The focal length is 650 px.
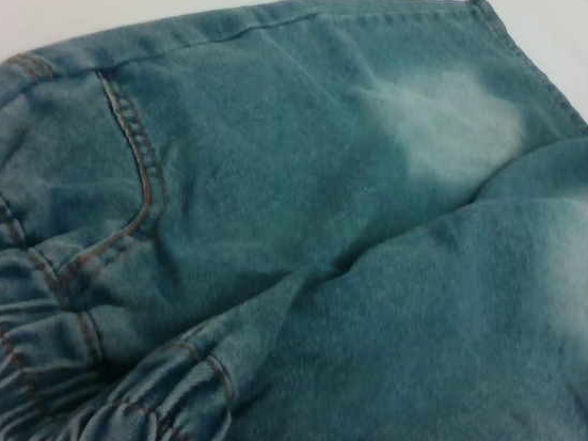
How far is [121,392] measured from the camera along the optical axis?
189 mm

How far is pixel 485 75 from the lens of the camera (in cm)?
47.3

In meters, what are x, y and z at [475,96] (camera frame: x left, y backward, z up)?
(-0.123, -0.447, 0.084)

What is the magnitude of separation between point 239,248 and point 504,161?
220 mm

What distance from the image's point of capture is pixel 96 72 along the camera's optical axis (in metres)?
0.28

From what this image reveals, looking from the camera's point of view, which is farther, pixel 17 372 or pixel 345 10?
pixel 345 10

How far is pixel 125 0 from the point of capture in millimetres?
318

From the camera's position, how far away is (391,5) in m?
0.46

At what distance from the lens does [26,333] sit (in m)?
0.20

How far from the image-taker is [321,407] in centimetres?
23.6

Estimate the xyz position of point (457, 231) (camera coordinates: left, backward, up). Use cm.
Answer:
(-7.5, -30.2, -0.5)

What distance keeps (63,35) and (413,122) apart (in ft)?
0.65

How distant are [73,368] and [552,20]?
573 mm

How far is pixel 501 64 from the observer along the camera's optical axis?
498 millimetres

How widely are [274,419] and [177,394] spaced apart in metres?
0.05

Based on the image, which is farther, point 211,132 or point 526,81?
point 526,81

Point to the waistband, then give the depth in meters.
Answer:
(13,317), 0.196 meters

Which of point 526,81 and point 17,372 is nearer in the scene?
point 17,372
